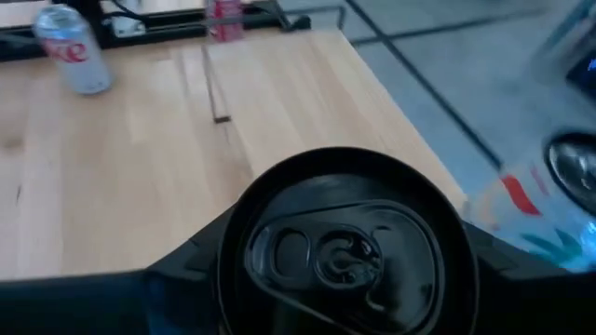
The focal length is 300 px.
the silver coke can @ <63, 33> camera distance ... 42.1 centimeters.
